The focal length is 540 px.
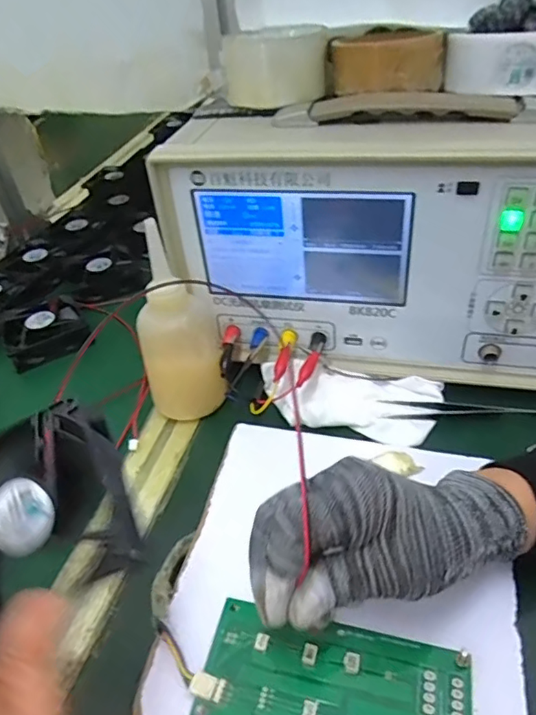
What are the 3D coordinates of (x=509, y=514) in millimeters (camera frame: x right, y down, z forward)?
(128, 83, 284)

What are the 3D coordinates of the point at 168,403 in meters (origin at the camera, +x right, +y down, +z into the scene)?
(-0.081, 0.037, 0.439)

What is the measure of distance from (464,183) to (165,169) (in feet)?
0.67

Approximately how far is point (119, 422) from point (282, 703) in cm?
30.2

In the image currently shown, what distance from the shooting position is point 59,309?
0.57m

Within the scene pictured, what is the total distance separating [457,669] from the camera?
27.7 centimetres

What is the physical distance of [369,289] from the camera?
0.41 m

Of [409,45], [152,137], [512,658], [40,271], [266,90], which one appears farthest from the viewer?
[152,137]

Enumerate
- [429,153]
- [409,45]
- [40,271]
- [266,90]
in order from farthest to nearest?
[40,271]
[266,90]
[409,45]
[429,153]

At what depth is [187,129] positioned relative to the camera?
432 mm

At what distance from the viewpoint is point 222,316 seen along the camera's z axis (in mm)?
457

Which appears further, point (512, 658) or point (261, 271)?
point (261, 271)

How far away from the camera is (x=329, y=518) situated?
254mm

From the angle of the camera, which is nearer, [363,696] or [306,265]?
[363,696]

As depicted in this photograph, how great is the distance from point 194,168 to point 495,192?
0.20 meters

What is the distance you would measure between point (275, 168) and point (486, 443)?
0.834 feet

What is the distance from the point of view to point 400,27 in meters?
0.43

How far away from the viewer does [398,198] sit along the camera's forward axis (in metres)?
0.36

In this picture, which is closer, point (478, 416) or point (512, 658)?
point (512, 658)

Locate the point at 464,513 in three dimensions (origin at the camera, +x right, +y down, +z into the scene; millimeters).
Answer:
(102, 81, 279)

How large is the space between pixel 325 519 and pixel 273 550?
2.9 centimetres

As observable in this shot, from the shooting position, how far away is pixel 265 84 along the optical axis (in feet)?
1.33

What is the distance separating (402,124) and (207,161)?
138 millimetres
